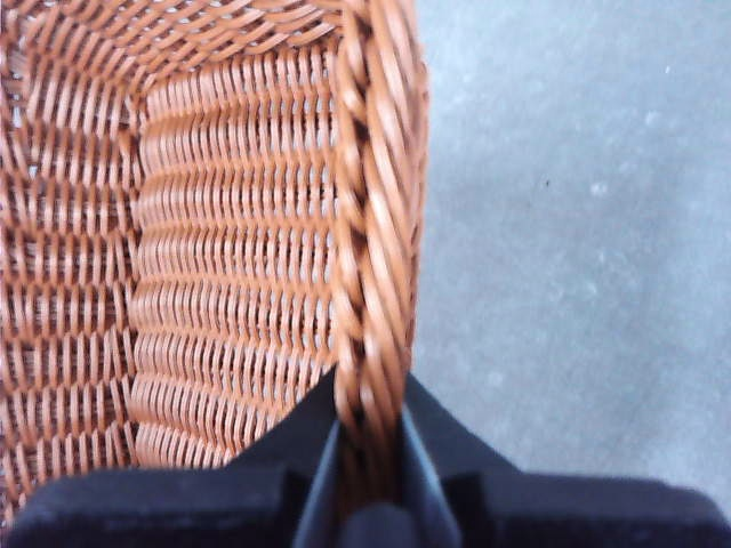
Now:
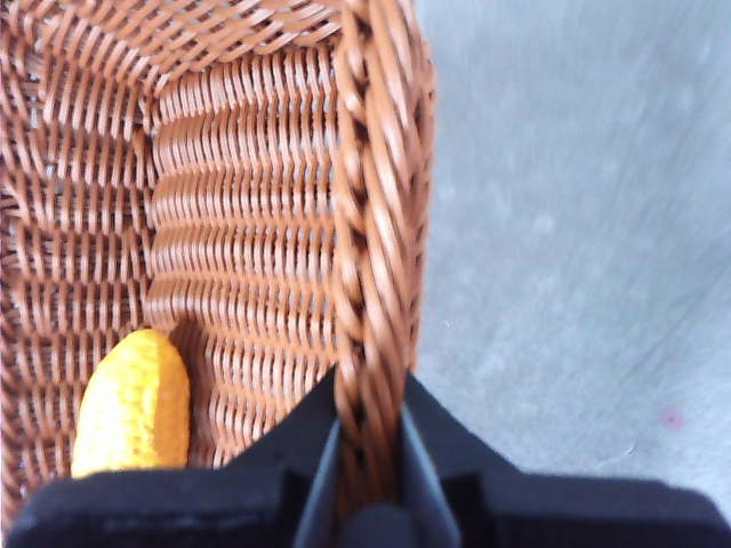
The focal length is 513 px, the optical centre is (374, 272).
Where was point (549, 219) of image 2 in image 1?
[500, 376]
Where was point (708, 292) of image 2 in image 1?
[623, 437]
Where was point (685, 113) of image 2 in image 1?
[591, 301]
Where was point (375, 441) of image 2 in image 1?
moved
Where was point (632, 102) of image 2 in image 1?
[552, 291]
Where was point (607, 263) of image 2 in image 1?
[546, 412]
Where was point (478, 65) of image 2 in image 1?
[439, 257]
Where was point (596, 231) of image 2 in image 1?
[536, 386]
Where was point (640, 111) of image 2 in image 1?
[559, 297]
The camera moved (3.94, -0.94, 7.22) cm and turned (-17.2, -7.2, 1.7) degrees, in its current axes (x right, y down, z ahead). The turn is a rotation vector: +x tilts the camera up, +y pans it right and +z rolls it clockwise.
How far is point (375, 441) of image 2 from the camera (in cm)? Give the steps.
Match in image 1: it moved, so can't triangulate
Depth by eye: about 9.4 cm
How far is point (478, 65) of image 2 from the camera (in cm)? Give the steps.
Match in image 1: (439, 257)
Lens distortion: small
Without the rotation = (439, 257) rotated by (17.2, 7.2, -1.7) degrees = (509, 91)
Parallax in x = 509 - 478 = 31 px
Pixels from centre = 509 - 374 = 135 px
Depth = (focal length * move right - pixels from centre * move ahead) / parallax = (513 * 3.94 - 135 * 7.22) / 31 = (2021.22 - 974.7) / 31 = 1046.52 / 31 = 33.8 cm
